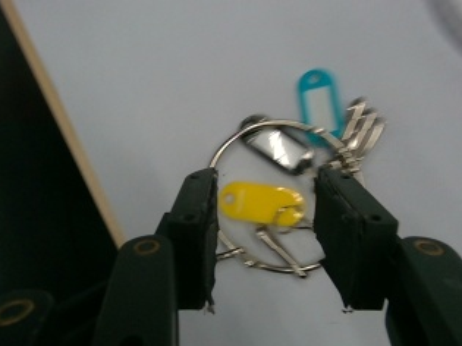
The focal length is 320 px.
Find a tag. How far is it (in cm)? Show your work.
Position in the image: (257, 203)
Edge pixels: (258, 223), (264, 185)
Size in pixels = √((264 − 258)² + (223 − 185)²) = 38 px
Physical size ≈ 2.1 cm
Distance from the camera = focal length × physical size / size in pixels = 320 × 2.1 / 38 = 17.7 cm
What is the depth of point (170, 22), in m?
0.207
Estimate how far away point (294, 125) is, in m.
0.189
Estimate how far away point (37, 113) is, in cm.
23.5
